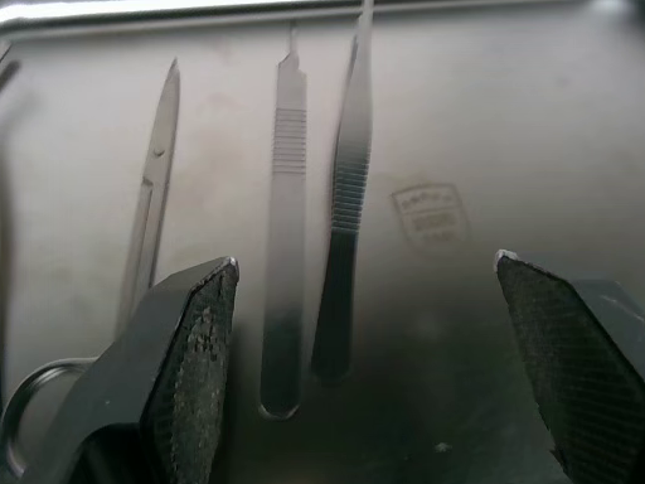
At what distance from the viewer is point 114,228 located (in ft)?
0.383

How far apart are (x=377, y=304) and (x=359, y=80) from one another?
6.8cm

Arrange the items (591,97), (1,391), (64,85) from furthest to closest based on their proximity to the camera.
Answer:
(591,97) > (64,85) > (1,391)

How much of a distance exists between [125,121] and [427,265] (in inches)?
3.40

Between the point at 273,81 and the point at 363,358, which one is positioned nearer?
the point at 363,358

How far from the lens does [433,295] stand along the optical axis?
0.382 feet

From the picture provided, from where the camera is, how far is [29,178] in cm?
11.8

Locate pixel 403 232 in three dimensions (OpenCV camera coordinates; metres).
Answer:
(0.020, -0.003, 0.123)

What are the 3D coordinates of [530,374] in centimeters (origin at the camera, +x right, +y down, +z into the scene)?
(3.9, 2.5, 9.3)

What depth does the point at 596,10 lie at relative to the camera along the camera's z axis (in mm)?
170

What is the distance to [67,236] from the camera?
0.115m

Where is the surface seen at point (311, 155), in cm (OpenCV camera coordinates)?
(-0.3, -2.3, 13.0)

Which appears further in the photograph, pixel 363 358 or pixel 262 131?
pixel 262 131

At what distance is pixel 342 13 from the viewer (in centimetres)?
15.1

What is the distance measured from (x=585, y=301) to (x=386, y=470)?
0.060m

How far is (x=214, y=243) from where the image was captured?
117mm

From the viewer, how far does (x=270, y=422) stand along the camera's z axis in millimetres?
107

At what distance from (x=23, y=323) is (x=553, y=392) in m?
0.104

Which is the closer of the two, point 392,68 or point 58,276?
point 58,276

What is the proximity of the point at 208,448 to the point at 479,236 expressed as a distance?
0.082m

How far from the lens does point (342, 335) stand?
0.110 m

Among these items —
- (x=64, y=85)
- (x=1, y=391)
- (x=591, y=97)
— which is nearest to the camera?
(x=1, y=391)

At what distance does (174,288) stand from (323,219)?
51 mm
